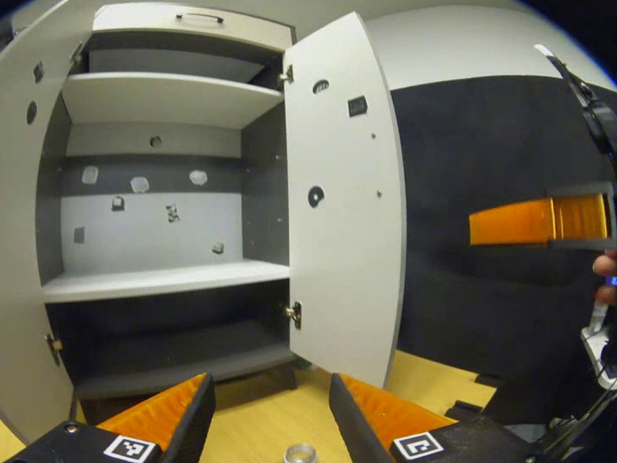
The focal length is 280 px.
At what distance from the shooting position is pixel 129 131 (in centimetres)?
55.4

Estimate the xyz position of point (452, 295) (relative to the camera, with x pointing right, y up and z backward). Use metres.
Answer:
(0.584, -0.267, -0.958)

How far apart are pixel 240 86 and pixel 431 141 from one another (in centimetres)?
88.4

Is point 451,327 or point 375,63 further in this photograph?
point 451,327

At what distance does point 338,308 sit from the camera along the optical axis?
423mm

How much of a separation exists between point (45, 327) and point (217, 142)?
0.664 metres

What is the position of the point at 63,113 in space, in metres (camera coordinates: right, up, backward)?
(-0.492, 0.313, -0.346)

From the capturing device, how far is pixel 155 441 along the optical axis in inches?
2.24

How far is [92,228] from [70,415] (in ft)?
1.572

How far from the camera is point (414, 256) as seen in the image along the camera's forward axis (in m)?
1.095

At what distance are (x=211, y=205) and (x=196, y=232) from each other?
92mm

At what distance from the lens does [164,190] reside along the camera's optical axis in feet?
2.021

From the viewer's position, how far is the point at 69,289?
299 millimetres

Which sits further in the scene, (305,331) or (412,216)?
(412,216)

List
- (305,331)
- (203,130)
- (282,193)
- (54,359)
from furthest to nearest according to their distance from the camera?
(203,130)
(282,193)
(305,331)
(54,359)

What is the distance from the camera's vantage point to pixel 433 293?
39.36 inches

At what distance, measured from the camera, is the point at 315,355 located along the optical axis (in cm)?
45.8
